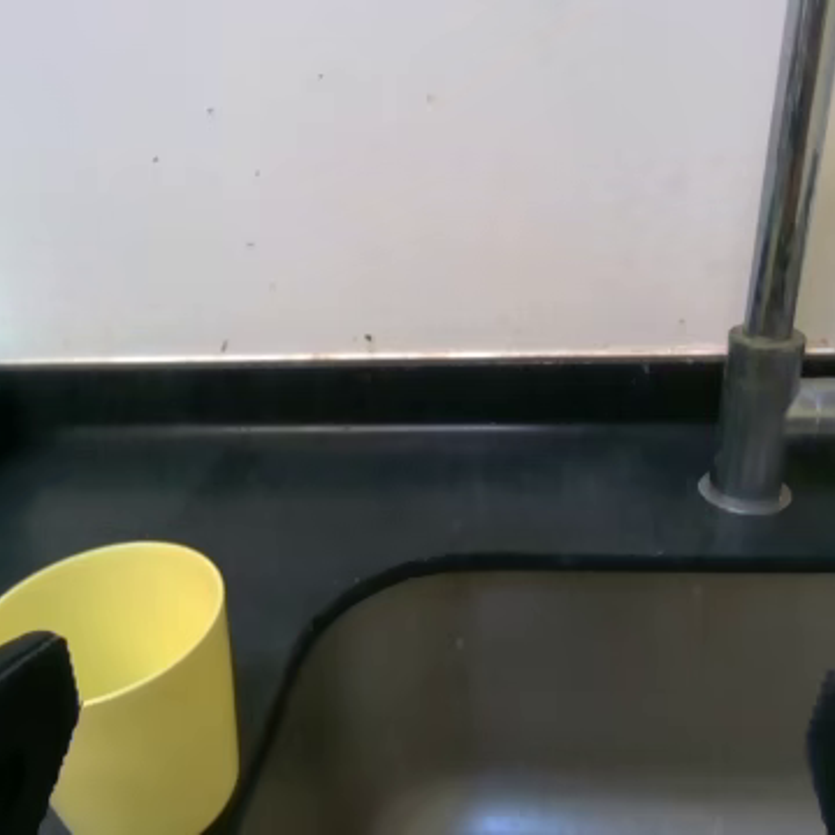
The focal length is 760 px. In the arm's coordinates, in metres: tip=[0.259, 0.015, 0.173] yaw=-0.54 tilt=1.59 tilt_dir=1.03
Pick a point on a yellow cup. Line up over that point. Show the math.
Yellow cup: pixel (124, 662)
Spot straight below the gripper: below the image
Error right in the image ≈ -0.129 m
Error up in the image ≈ 0.131 m
Image right, in the arm's axes = (cos(yaw), sin(yaw)) = (cos(-0.54), sin(-0.54)) = (0.858, -0.514)
Image up, in the arm's axes = (-sin(yaw), cos(yaw)) = (0.514, 0.858)
Move = error right * image right + error up * image up = -0.129 * (0.858, -0.514) + 0.131 * (0.514, 0.858) = (-0.043, 0.179) m
Target = tip + move = (0.259, 0.015) + (-0.043, 0.179) = (0.216, 0.194) m
Distance to move = sqrt((-0.043)^2 + 0.179^2) = 0.184 m
Lined up already (within 0.02 m)? 0.184 >= 0.02, so no
